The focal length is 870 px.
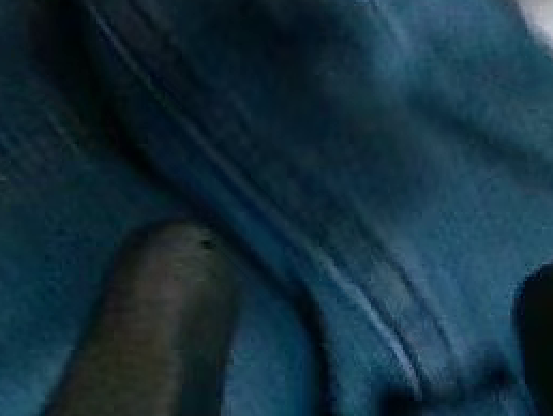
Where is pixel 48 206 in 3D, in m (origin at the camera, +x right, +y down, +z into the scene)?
(-0.041, 0.000, 0.159)

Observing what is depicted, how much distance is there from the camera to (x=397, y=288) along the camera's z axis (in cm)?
15.3

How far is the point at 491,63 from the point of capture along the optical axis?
18.4 centimetres

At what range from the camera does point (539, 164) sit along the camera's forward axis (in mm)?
169

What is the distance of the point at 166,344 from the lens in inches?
2.92

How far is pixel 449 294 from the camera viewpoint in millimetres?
154

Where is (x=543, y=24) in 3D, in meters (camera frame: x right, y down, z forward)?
(0.061, -0.042, 0.198)

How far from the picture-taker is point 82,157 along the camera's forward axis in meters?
0.17

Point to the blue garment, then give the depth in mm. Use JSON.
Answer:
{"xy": [341, 95], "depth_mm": 169}

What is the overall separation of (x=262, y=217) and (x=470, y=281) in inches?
1.57

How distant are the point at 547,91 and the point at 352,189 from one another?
54 millimetres

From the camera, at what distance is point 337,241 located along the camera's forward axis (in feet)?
0.51

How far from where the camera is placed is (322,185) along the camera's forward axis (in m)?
0.16

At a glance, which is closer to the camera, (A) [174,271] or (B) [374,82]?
(A) [174,271]

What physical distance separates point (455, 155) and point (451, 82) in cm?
1.9

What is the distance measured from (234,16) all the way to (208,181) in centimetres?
3.4
